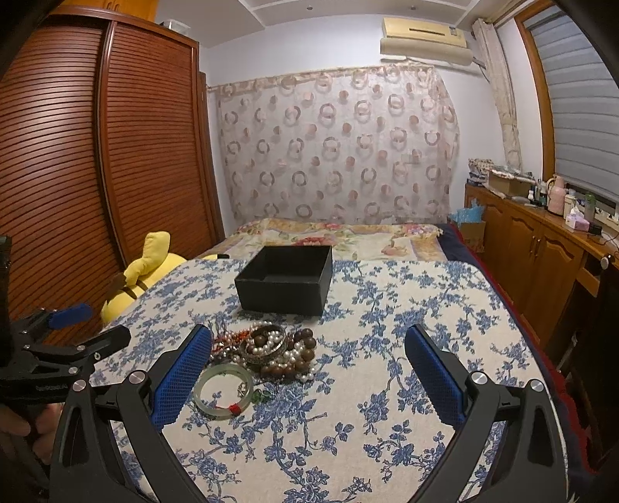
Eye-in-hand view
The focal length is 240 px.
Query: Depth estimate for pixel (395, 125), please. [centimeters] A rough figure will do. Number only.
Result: 178
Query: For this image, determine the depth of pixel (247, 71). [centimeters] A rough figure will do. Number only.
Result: 179
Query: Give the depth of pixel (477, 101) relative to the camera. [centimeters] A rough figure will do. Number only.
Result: 143
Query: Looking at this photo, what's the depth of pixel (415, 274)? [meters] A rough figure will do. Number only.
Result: 0.41
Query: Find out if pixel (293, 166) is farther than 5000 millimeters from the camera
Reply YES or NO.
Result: NO.
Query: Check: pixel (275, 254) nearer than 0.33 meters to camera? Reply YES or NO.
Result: NO.
